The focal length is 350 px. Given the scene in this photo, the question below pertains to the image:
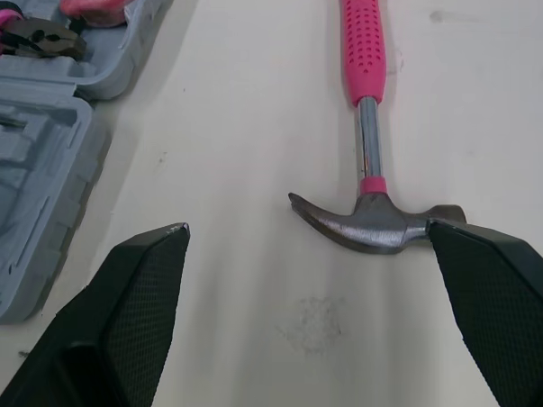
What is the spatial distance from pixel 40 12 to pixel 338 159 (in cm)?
21.5

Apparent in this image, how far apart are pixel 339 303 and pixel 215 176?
0.090m

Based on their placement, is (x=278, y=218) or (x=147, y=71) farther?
(x=147, y=71)

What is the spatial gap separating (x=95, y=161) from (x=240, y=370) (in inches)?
5.27

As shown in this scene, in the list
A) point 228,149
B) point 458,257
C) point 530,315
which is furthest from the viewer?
point 228,149

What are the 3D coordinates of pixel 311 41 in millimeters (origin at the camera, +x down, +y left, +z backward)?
(-97, -24, -210)

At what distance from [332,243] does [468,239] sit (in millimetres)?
86

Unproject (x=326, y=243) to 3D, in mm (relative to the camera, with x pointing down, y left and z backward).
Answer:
(19, -26, -166)

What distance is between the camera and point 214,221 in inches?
7.07

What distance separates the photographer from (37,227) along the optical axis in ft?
0.552

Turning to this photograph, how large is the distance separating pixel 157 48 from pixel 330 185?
5.78 inches

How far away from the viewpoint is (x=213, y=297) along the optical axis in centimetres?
16.6

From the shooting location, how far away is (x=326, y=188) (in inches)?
6.92

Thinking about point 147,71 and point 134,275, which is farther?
point 147,71

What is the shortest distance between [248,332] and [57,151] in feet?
0.474

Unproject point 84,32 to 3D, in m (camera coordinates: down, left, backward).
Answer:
(-0.111, 0.122, -0.228)

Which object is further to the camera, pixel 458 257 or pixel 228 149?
pixel 228 149

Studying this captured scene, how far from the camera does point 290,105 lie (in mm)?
197

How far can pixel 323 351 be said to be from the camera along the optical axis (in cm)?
15.0

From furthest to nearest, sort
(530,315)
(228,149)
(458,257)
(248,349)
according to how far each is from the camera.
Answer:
(228,149)
(248,349)
(458,257)
(530,315)

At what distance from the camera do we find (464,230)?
0.085m

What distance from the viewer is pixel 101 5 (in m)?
0.213

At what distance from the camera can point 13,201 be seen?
18.7 cm
